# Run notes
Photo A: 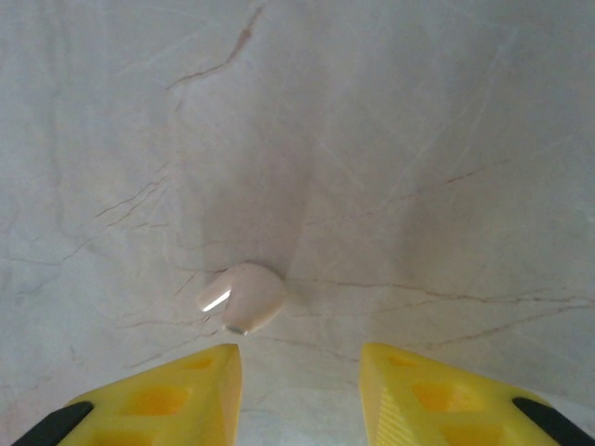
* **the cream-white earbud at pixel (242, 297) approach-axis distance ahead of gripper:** 1.1 cm
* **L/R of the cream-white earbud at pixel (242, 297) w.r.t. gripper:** left
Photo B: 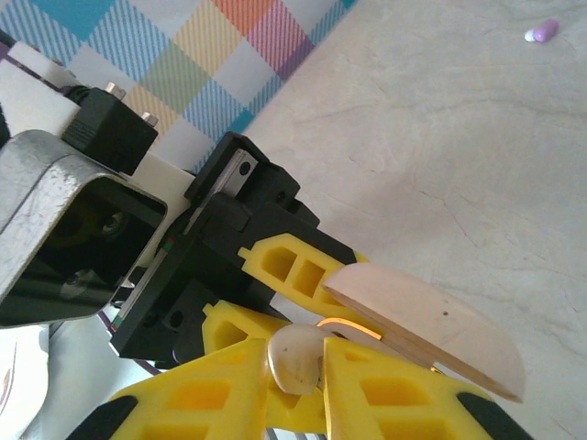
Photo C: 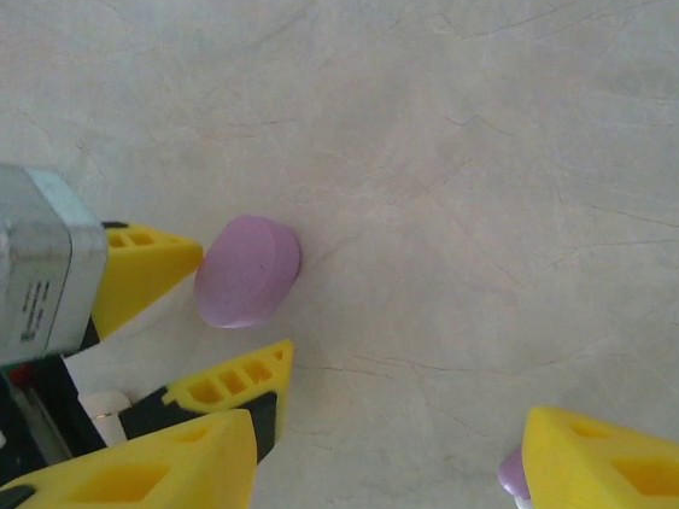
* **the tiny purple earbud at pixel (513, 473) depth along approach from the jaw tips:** 5.0 cm
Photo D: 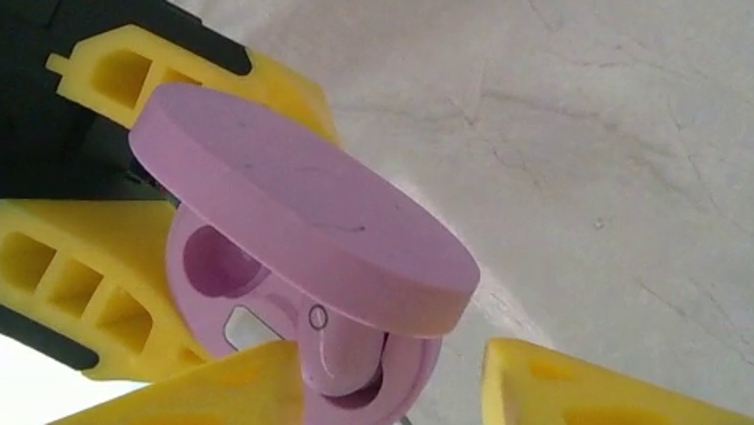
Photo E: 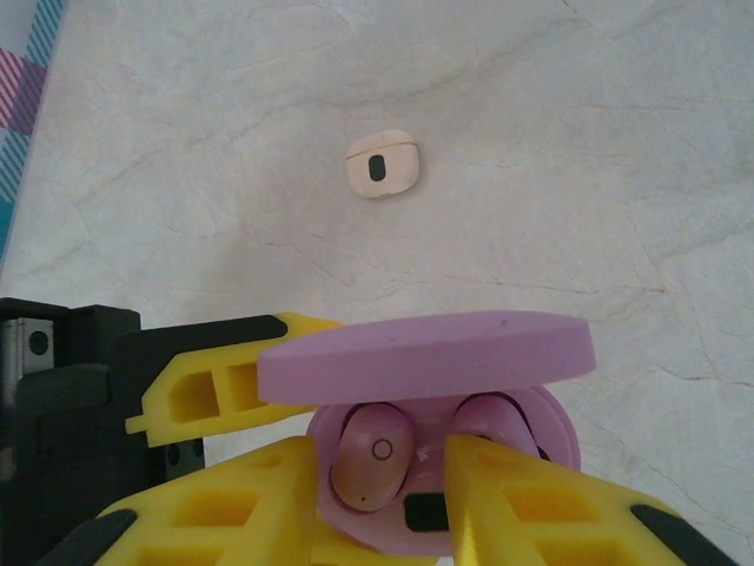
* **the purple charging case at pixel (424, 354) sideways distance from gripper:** right 0.6 cm
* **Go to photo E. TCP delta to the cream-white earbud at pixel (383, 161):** right 0.6 cm, up 0.6 cm, forward 26.2 cm
